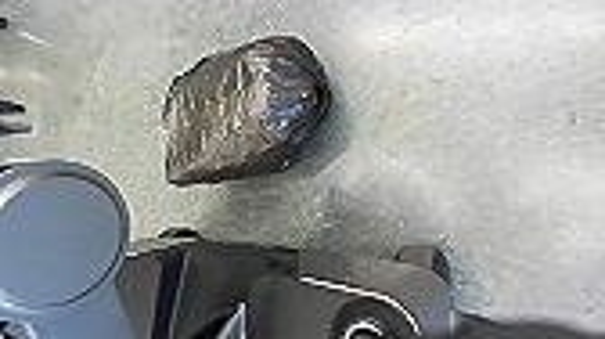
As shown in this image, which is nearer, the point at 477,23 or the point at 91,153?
the point at 477,23

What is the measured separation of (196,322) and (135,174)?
0.651 meters

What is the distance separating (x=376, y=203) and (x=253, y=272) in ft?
0.891

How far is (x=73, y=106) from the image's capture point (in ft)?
4.088

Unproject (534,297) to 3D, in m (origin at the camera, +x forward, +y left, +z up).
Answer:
(0.504, -0.362, -0.200)

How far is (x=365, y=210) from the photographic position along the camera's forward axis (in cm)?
64.4

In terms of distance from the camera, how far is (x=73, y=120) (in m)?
1.240

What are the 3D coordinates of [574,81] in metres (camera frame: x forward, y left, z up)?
(0.497, -0.418, 0.135)

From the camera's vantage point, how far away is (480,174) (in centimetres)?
55.3

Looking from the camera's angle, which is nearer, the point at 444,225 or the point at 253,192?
the point at 444,225

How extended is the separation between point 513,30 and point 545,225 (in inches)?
12.72

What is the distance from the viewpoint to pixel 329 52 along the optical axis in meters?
0.706

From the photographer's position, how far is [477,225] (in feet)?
1.803

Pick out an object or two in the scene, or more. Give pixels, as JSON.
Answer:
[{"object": "base plate", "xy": [387, 279]}]

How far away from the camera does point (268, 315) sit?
1.385 ft

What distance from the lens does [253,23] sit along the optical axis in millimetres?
814

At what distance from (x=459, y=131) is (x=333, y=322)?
0.398 meters

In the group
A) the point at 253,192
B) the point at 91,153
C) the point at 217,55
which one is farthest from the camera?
the point at 91,153
